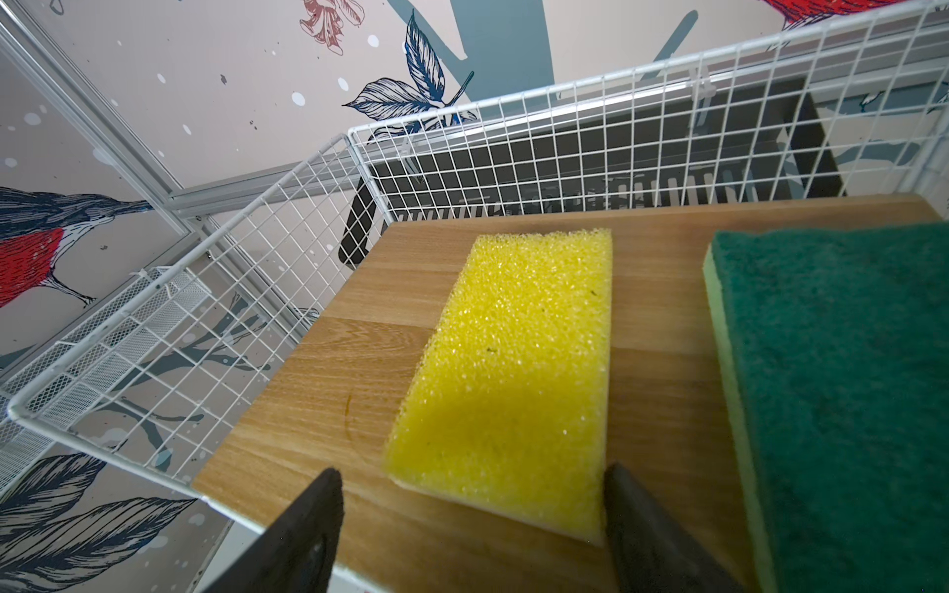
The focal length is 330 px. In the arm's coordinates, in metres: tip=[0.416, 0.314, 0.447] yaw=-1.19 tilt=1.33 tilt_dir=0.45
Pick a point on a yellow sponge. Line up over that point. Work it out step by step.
Yellow sponge: at (496, 443)
Where the gripper would land: (476, 491)
Error right in the picture ≈ 0.008 m
Error up in the picture ≈ 0.011 m
Picture right, in the arm's axes = (cos(yaw), sin(yaw)) = (cos(-1.19), sin(-1.19)) = (0.372, -0.928)
Picture up, in the arm's axes = (-sin(yaw), cos(yaw)) = (0.928, 0.372)
Move = error right × picture right + error up × picture up = 0.008 × (0.372, -0.928) + 0.011 × (0.928, 0.372) = (0.013, -0.003) m
Goal = tip + move = (0.416, 0.314) + (0.013, -0.003) = (0.429, 0.311) m
Distance to move = √(0.013² + (-0.003)²) = 0.013 m
Lined up before the move (within 0.02 m)? 0.013 < 0.02, so yes
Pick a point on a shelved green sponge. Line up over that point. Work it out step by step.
Shelved green sponge: at (832, 305)
Where the gripper would land: (476, 491)
Error right in the picture ≈ 0.116 m
Error up in the picture ≈ 0.036 m
Picture right, in the arm's axes = (cos(yaw), sin(yaw)) = (cos(-1.19), sin(-1.19)) = (0.372, -0.928)
Picture up, in the arm's axes = (-sin(yaw), cos(yaw)) = (0.928, 0.372)
Move = error right × picture right + error up × picture up = 0.116 × (0.372, -0.928) + 0.036 × (0.928, 0.372) = (0.077, -0.094) m
Goal = tip + move = (0.416, 0.314) + (0.077, -0.094) = (0.493, 0.220) m
Distance to move = √(0.077² + (-0.094)²) = 0.122 m
Lined up before the move (within 0.02 m)? 0.122 ≥ 0.02, so no
